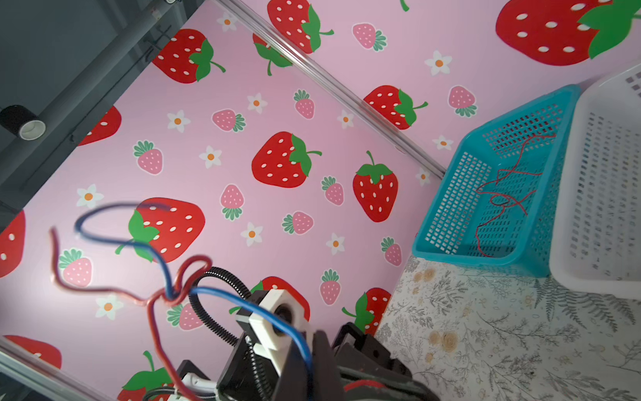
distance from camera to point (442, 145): 0.855m
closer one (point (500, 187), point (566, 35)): point (566, 35)
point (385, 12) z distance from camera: 0.609m
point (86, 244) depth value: 0.639m
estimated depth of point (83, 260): 0.633m
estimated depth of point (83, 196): 0.650m
